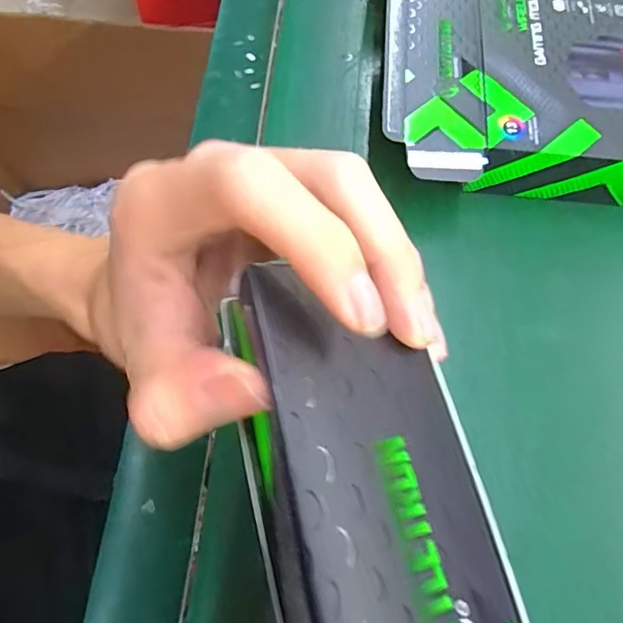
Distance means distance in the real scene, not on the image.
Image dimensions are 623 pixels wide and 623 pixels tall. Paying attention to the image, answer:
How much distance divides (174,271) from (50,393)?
36.7cm

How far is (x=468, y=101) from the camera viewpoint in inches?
13.12

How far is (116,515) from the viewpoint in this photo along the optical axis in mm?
300

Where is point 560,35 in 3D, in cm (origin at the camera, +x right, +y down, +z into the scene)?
(17.5, -19.5, 34.6)

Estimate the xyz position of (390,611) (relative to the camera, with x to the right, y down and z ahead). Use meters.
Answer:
(0.016, 0.059, 0.106)

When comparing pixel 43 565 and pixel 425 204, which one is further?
pixel 43 565

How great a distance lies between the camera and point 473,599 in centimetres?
11.9

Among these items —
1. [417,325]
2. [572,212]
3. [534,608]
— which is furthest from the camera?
[572,212]

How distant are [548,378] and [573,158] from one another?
5.61 inches

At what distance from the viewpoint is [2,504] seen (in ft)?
1.287

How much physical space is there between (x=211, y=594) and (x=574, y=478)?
0.223 m

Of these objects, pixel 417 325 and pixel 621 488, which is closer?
pixel 417 325

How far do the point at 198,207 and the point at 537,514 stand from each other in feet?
0.944

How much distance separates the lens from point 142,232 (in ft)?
0.443

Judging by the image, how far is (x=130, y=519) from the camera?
0.300m

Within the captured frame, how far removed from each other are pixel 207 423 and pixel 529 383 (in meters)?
0.269

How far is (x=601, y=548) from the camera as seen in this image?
0.301m

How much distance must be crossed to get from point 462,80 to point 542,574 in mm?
308

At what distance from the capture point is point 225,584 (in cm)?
30.2

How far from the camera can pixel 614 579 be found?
0.297m

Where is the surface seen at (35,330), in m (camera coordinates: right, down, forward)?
(-0.348, 0.021, 0.653)

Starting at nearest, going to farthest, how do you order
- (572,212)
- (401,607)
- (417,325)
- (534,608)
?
(401,607), (417,325), (534,608), (572,212)

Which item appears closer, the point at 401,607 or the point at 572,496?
the point at 401,607
